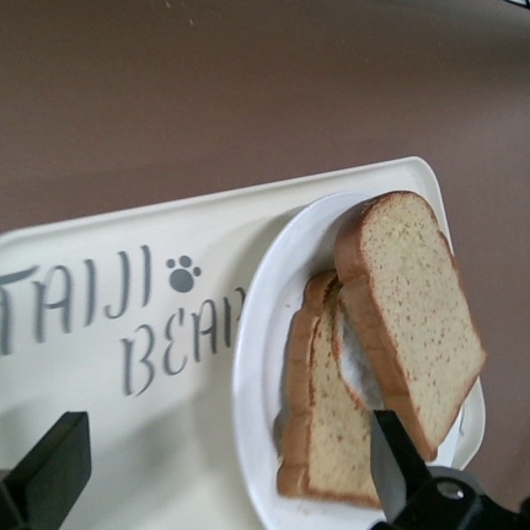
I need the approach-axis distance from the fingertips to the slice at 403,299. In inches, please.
4.4 in
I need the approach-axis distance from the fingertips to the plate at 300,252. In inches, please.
4.7 in
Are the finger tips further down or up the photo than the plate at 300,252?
Down
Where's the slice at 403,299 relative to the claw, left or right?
Right
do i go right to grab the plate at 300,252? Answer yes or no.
Yes
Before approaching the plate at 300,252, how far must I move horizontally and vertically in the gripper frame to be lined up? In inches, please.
Right 1.3 in; up 1.8 in
